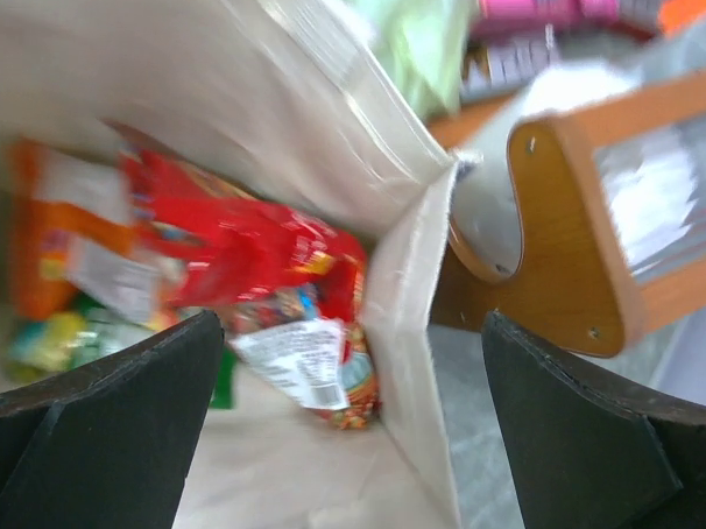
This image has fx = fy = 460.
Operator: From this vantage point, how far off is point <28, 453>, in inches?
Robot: Roughly 2.6 inches
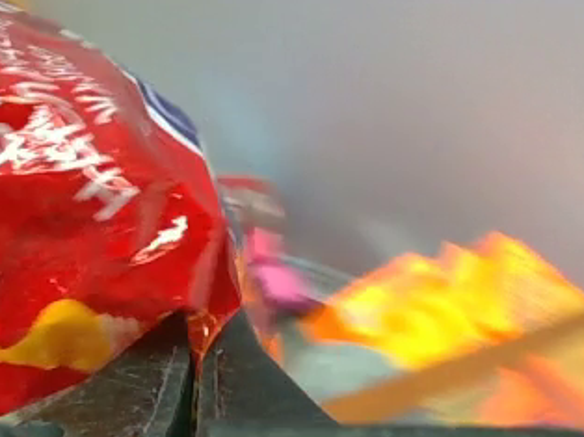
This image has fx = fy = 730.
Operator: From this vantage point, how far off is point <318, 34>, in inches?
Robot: Roughly 24.4 inches
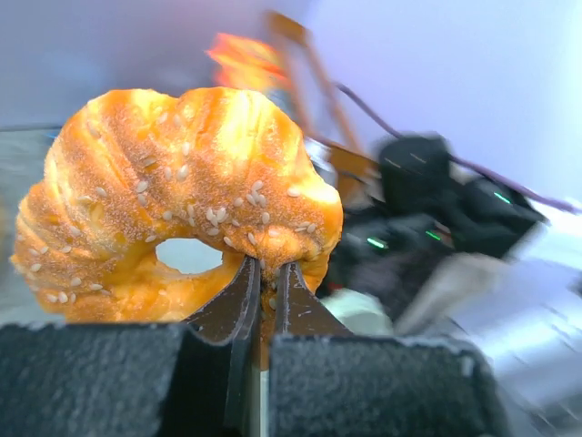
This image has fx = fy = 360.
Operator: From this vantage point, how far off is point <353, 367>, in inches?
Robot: Roughly 1.2 inches
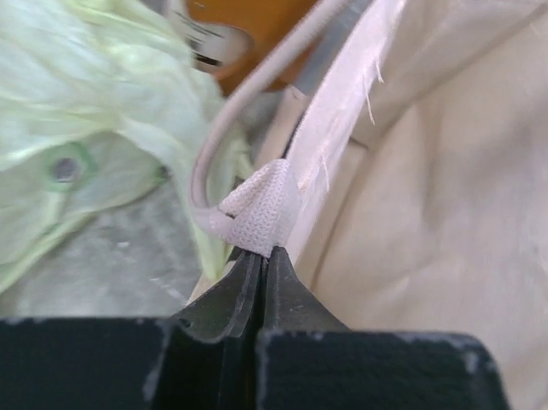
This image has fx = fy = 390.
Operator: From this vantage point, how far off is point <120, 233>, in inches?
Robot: Roughly 15.5 inches
